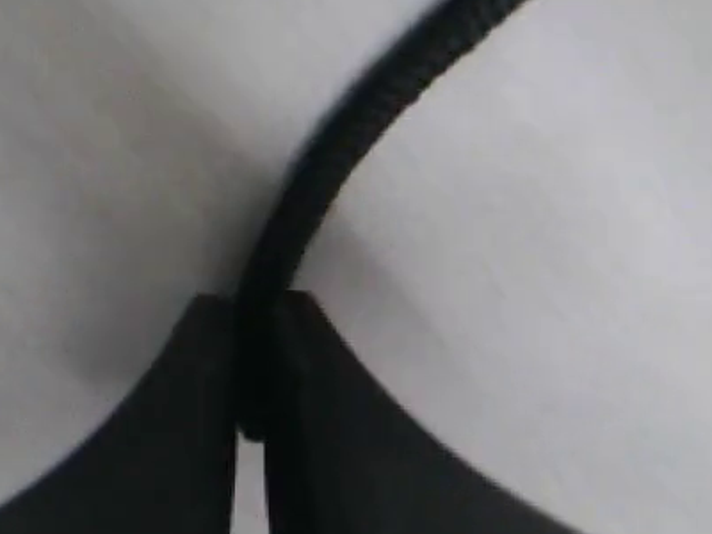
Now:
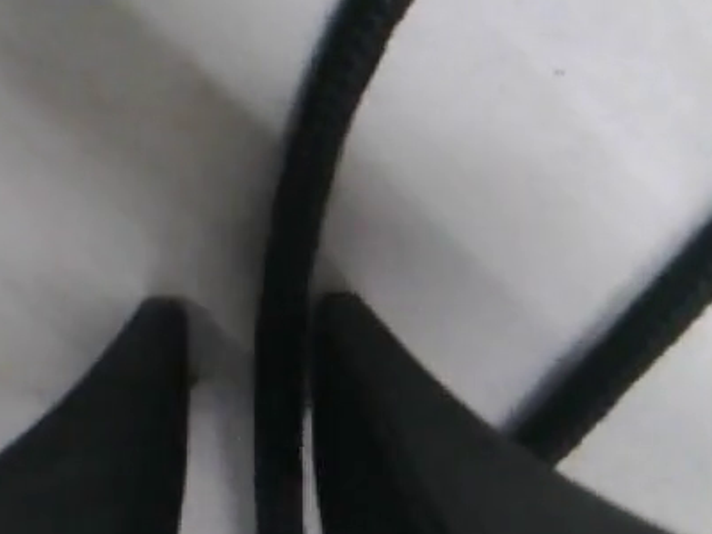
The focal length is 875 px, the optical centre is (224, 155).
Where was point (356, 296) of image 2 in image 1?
on the gripper
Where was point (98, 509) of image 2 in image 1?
on the gripper
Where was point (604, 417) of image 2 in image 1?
out of view
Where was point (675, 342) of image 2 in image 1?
out of view
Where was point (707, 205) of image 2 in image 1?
out of view
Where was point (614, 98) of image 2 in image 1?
out of view
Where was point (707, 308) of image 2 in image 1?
out of view
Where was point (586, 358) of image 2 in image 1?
out of view
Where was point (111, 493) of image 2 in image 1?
on the gripper
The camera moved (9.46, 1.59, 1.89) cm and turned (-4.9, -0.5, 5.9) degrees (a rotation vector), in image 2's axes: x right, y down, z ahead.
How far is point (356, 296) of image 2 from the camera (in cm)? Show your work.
Match in image 1: it moves with the camera, so can't triangulate
Estimated depth ≈ 12.0 cm
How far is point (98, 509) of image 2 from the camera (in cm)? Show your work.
Match in image 1: it moves with the camera, so can't triangulate
Estimated depth ≈ 6.5 cm
